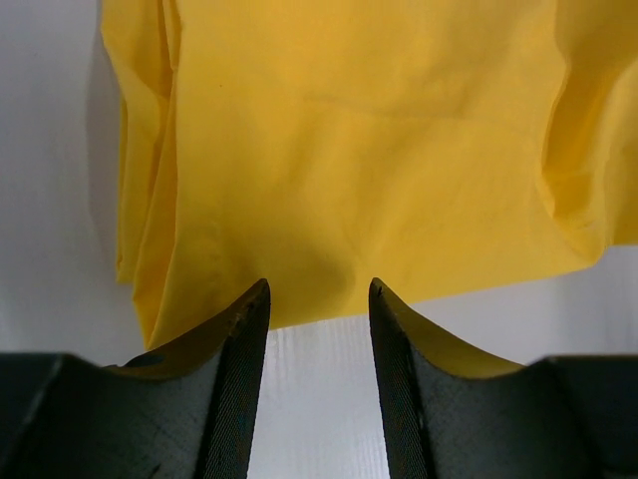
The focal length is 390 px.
What's the depth of the point at [541, 149] in this frame? [centimeters] -> 21.5
Distance of the point at [380, 320] from the lens? [centimeters] -> 12.0
What depth does the camera see the point at [165, 152] at? [centimeters] -> 12.6
Depth estimate for the point at [395, 33], please. [centimeters] -> 16.4
I'm trying to figure out if the point at [365, 456] or the point at [342, 228] is closer to the camera. Which? -> point at [342, 228]
